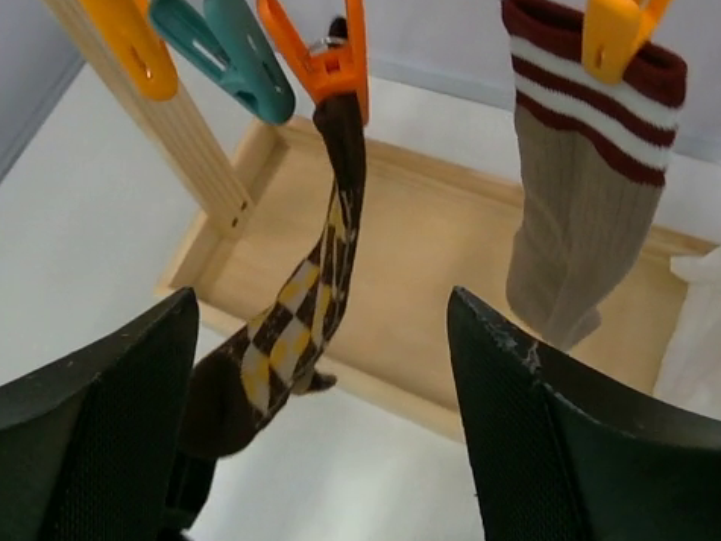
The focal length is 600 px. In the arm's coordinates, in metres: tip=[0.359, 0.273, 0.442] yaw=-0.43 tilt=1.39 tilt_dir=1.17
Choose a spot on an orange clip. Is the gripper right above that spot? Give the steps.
Orange clip: at (117, 12)
Spot straight below the gripper: (397, 476)
Error right in the image ≈ -0.064 m
Error up in the image ≈ 0.092 m
Image right, in the arm's axes = (cos(yaw), sin(yaw)) = (cos(-0.43), sin(-0.43)) = (0.909, -0.417)
Image up, in the arm's axes = (-sin(yaw), cos(yaw)) = (0.417, 0.909)
Move = error right · image right + error up · image up = -0.064 · (0.909, -0.417) + 0.092 · (0.417, 0.909) = (-0.020, 0.110) m
New position = tip + move = (0.359, 0.273) + (-0.020, 0.110) = (0.339, 0.383) m
Length of the move = √((-0.020)² + 0.110²) = 0.112 m
Lined up (within 0.02 m)? 0.112 ≥ 0.02, so no
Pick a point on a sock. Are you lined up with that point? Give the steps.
Sock: at (594, 139)
Spot straight below the gripper: (397, 476)
Error right in the image ≈ 0.091 m
Error up in the image ≈ 0.071 m
Image right, in the arm's axes = (cos(yaw), sin(yaw)) = (cos(-0.43), sin(-0.43)) = (0.909, -0.417)
Image up, in the arm's axes = (-sin(yaw), cos(yaw)) = (0.417, 0.909)
Move = error right · image right + error up · image up = 0.091 · (0.909, -0.417) + 0.071 · (0.417, 0.909) = (0.112, 0.027) m
New position = tip + move = (0.359, 0.273) + (0.112, 0.027) = (0.471, 0.300) m
Length of the move = √(0.112² + 0.027²) = 0.115 m
Lined up (within 0.02 m)? 0.115 ≥ 0.02, so no
